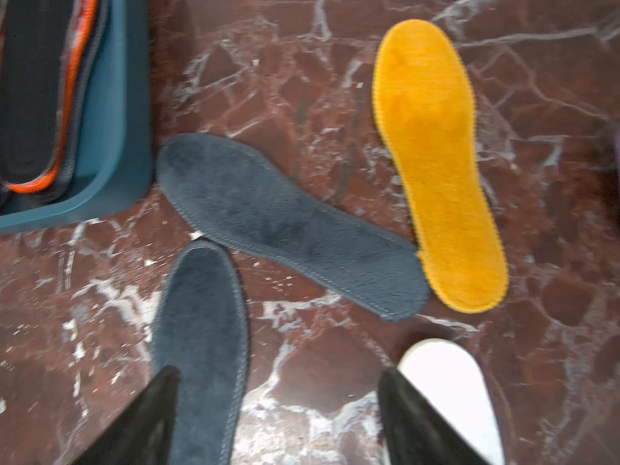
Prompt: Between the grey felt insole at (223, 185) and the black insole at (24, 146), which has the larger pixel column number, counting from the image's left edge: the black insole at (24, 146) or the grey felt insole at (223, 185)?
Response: the grey felt insole

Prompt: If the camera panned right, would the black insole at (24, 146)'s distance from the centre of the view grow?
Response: yes

